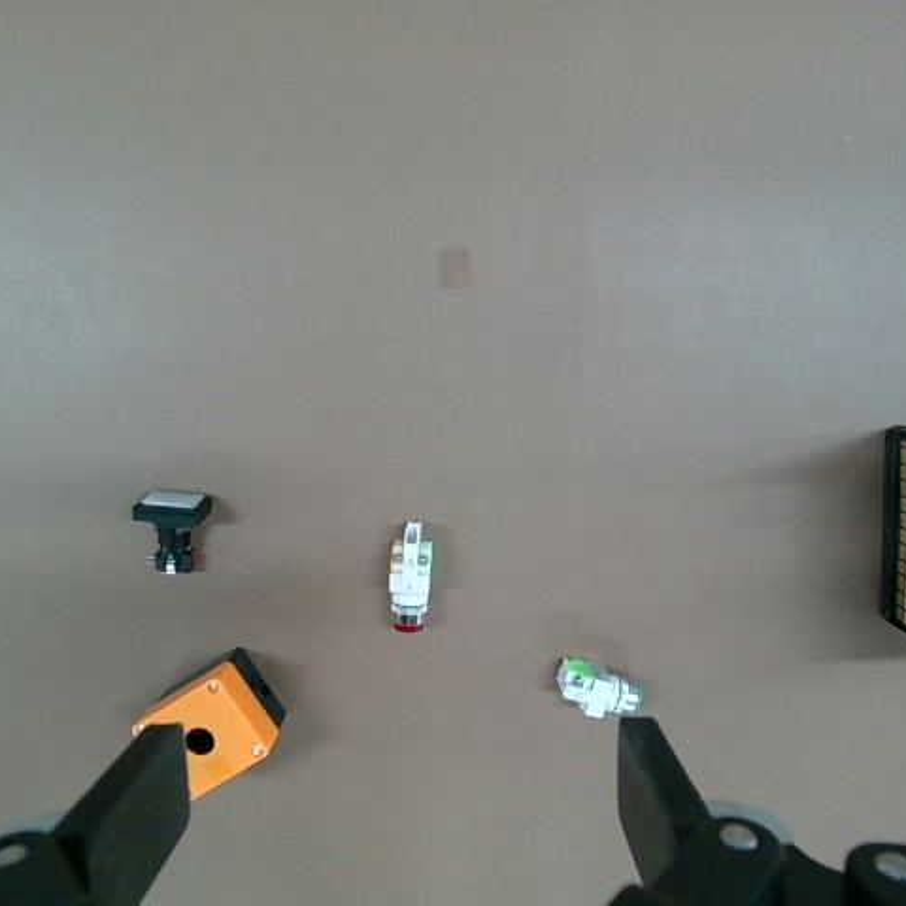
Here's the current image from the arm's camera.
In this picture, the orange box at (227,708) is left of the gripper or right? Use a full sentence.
Compared with the jaws, the orange box at (227,708) is off to the left.
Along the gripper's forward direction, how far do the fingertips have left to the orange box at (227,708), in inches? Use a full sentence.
In the pointing direction, the distance still to close between the jaws and the orange box at (227,708) is 14.0 inches.
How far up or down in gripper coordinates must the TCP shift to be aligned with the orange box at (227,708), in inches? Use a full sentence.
For the arm to point straight at the orange box at (227,708), its up/down shift in the gripper's own frame is 5.9 inches down.
